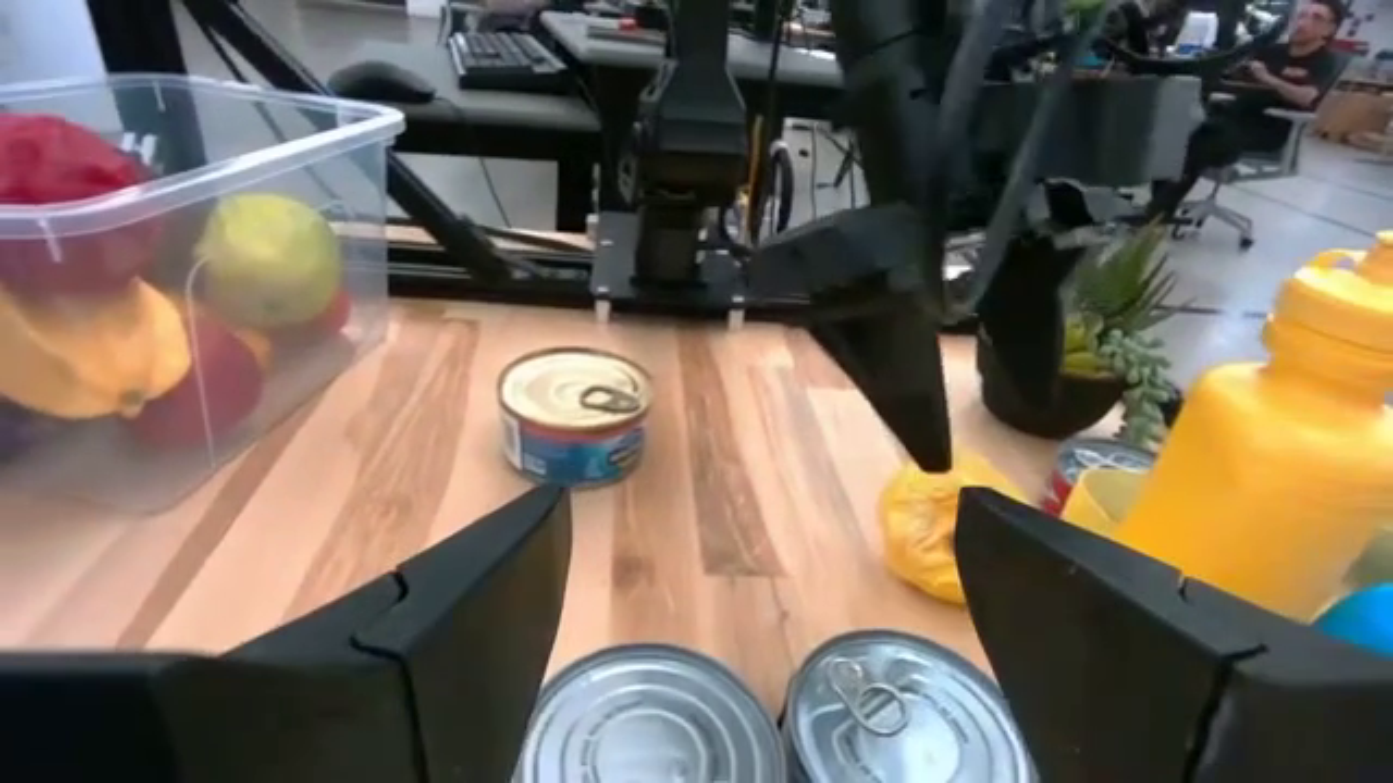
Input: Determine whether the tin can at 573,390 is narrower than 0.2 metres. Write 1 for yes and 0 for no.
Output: 1
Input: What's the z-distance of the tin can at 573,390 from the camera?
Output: about 390 millimetres
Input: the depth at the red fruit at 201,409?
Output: about 338 millimetres
